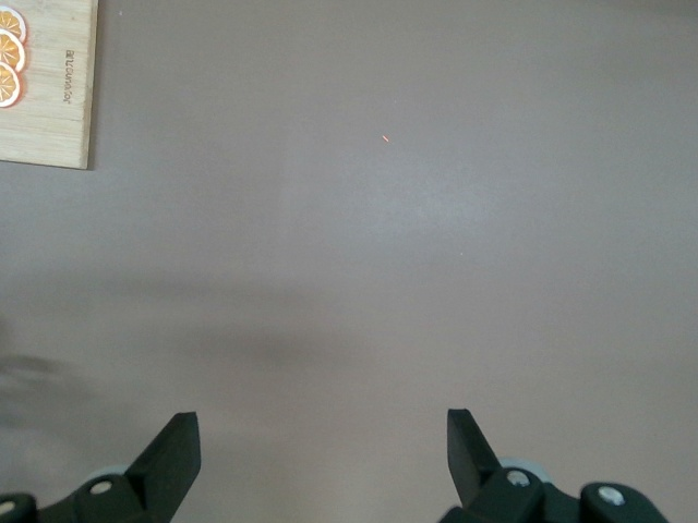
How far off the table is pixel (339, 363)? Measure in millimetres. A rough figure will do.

0

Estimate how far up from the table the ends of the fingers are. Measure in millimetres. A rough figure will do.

446

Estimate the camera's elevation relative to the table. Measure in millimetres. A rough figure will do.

605

